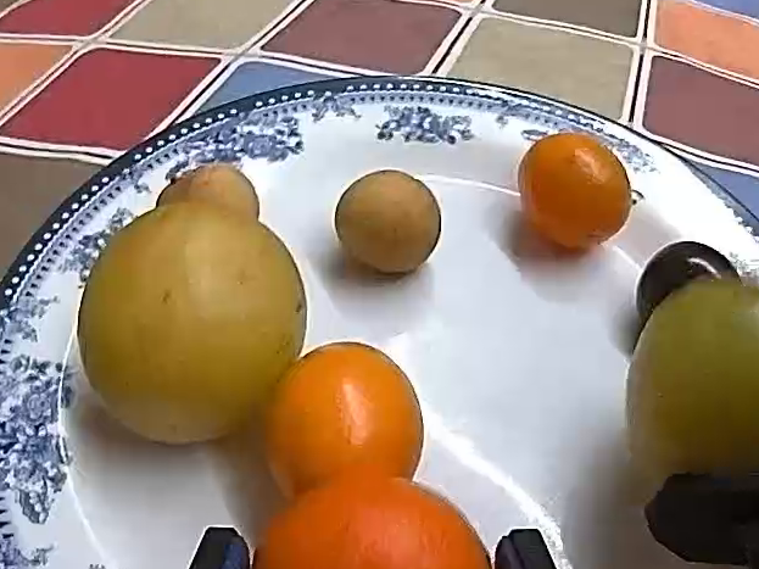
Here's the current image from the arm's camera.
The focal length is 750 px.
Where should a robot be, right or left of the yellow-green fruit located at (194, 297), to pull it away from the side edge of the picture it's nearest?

right

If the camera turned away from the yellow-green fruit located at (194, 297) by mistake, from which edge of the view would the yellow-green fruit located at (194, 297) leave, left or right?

left

